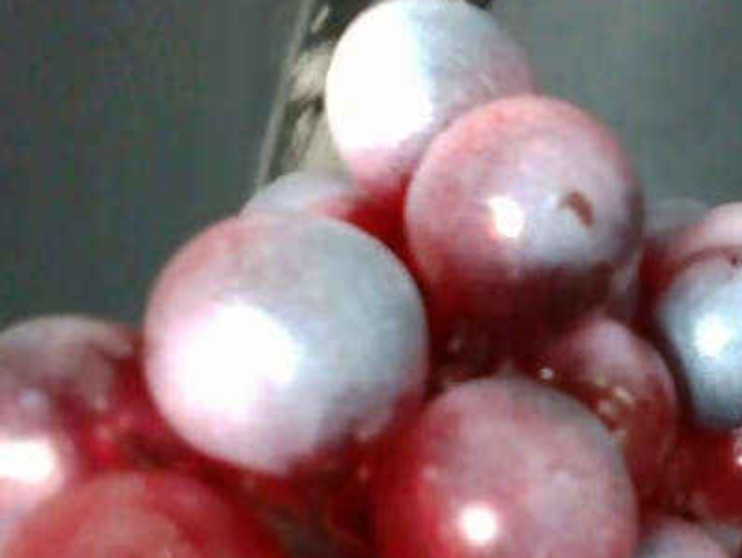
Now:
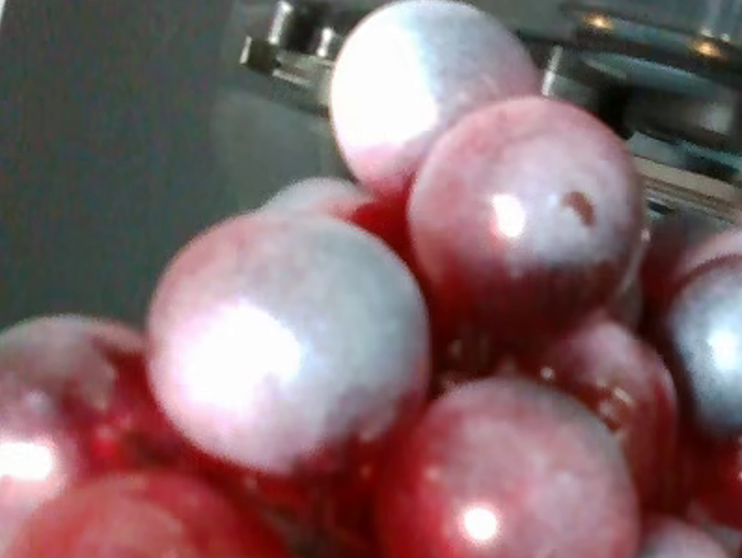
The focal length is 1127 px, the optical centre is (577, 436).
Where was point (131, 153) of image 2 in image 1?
[111, 145]
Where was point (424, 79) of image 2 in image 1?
[410, 81]
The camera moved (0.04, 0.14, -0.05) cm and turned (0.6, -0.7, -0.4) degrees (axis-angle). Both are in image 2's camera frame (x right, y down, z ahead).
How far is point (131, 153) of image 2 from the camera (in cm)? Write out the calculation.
In image 1: (111, 145)
Lens distortion: small
Without the rotation = (111, 145) rotated by (-0.6, 0.7, 0.4) degrees = (130, 156)
Disparity in y = 156 − 153 = 3 px, too small to triangulate
Depth by eye ≈ 50.8 cm
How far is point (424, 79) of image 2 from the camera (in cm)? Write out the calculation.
In image 1: (410, 81)
Lens distortion: small
Without the rotation = (410, 81) rotated by (-0.6, 0.7, 0.4) degrees = (427, 93)
Disparity in y = 93 − 79 = 14 px
Pixels from centre = 93 − 436 = -343 px
Depth = (focal length × move down − pixels from centre × move ahead) ÷ disparity = (1127 × 0.14 − (-343) × (-0.05)) ÷ 14 = (157.78 − 17.15) ÷ 14 = 140.63 ÷ 14 = 10.0 cm
